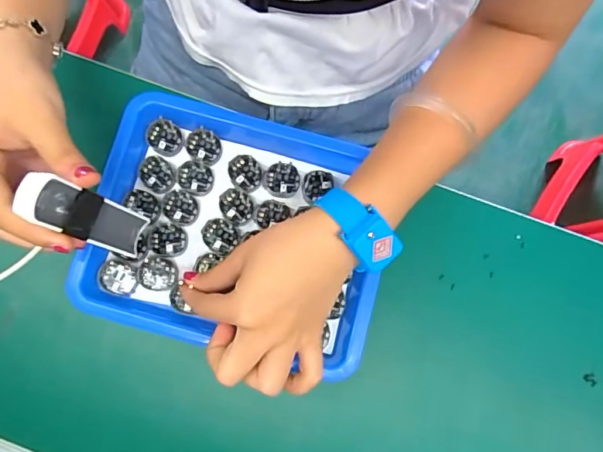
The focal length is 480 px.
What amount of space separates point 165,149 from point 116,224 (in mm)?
105

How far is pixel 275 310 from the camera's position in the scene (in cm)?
29.3

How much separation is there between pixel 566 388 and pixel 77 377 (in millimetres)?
371

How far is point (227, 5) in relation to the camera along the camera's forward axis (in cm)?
38.9

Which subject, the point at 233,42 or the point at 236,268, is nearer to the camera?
the point at 236,268

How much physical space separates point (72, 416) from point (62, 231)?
172mm

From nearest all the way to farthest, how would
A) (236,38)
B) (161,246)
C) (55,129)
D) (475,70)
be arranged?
(55,129), (475,70), (161,246), (236,38)

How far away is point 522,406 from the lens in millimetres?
376

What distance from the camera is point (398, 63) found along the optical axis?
45.0cm

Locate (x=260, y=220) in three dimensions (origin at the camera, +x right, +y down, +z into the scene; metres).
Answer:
(-0.032, -0.005, 0.372)

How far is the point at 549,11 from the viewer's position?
0.296 meters

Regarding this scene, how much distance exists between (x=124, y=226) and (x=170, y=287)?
81 millimetres

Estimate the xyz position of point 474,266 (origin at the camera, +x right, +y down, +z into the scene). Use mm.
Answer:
(136, 32, 390)

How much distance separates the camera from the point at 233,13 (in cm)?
39.1

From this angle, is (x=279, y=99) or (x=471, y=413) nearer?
(x=471, y=413)

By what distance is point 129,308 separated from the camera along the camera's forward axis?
351 millimetres

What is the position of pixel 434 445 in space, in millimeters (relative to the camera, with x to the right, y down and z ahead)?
(101, 168, 377)

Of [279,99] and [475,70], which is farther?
[279,99]

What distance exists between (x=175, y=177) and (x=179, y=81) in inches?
6.74

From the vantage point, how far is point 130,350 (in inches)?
14.10

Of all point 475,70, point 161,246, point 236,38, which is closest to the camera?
point 475,70

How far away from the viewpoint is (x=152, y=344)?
1.187ft

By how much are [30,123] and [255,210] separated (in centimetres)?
16.8
